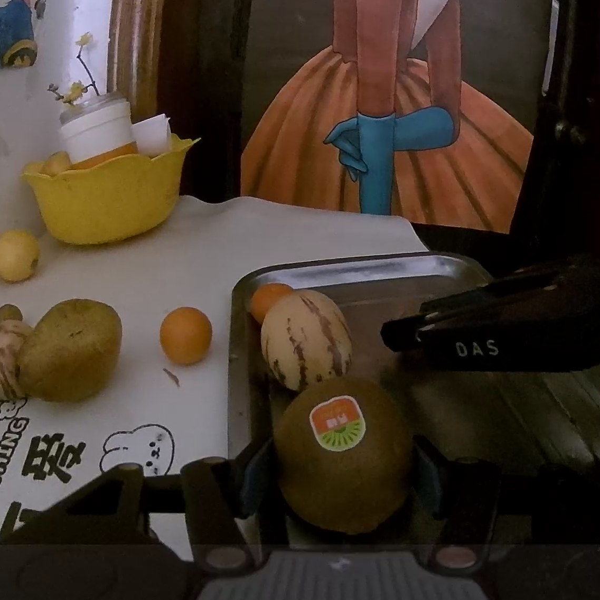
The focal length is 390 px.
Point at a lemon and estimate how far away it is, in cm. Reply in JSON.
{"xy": [13, 255], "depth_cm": 27.2}
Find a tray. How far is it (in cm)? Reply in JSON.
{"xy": [364, 271], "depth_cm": 32.3}
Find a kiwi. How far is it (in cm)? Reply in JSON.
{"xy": [344, 461], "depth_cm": 12.8}
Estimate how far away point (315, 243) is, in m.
0.40
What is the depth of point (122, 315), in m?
0.27
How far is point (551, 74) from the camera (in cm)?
59.5
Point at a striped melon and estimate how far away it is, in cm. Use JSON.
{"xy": [305, 338], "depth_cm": 19.4}
